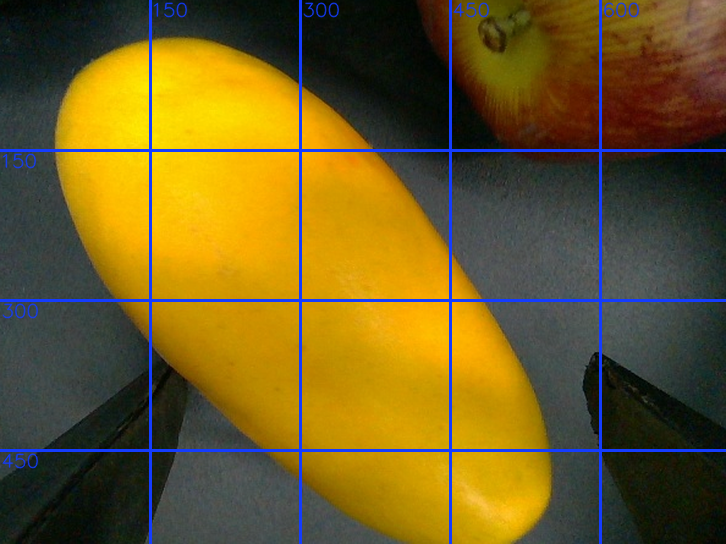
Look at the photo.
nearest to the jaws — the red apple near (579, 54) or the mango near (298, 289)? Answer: the mango
